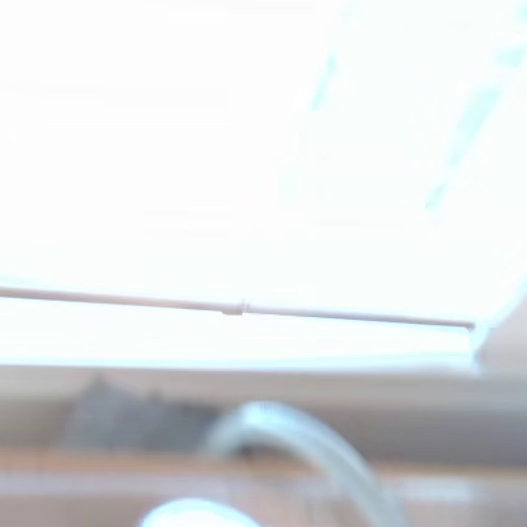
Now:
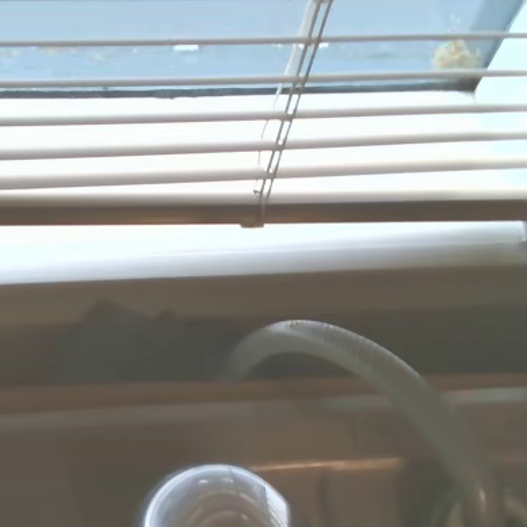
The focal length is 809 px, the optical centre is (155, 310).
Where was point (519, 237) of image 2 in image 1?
[465, 355]
